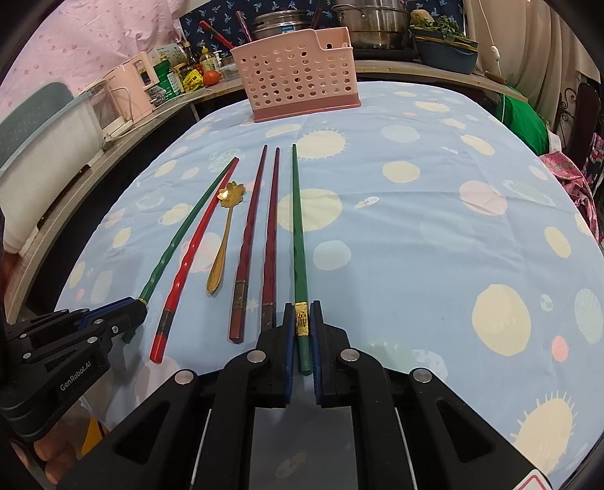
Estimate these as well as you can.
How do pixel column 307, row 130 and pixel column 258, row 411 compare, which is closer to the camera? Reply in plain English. Comparing how far pixel column 307, row 130 and pixel column 258, row 411 are from the camera, the nearer is pixel column 258, row 411.
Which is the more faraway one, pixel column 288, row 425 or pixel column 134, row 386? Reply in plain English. Between pixel column 288, row 425 and pixel column 134, row 386, the one lying at greater depth is pixel column 134, row 386.
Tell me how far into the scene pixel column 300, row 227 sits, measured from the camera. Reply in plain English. Along the camera's viewing axis, pixel column 300, row 227 is 170 millimetres out.
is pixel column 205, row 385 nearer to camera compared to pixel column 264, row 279 Yes
